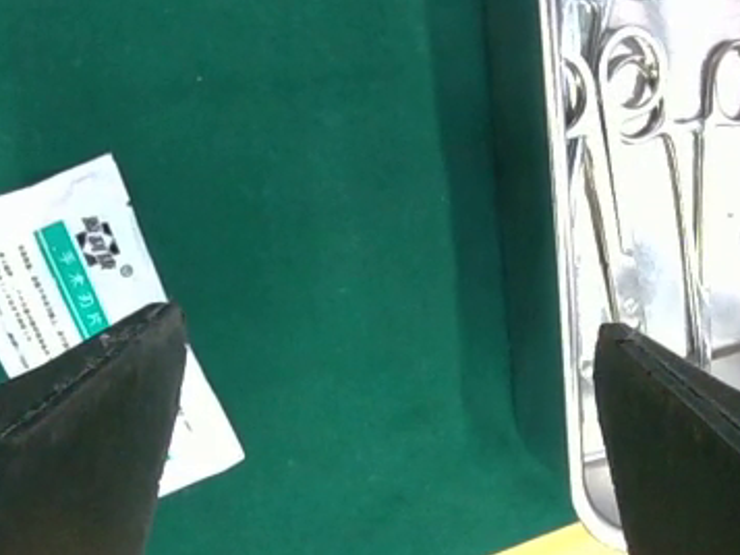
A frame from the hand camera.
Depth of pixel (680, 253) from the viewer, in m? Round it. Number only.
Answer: 0.27
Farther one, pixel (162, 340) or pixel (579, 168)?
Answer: pixel (579, 168)
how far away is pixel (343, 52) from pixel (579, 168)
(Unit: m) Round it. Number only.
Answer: 0.08
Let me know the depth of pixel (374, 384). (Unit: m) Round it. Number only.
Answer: 0.24
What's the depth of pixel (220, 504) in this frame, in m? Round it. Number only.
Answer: 0.24
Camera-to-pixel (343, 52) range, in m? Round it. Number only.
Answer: 0.22
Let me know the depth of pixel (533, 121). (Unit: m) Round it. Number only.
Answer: 0.21
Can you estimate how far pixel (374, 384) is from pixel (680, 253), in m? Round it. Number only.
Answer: 0.12
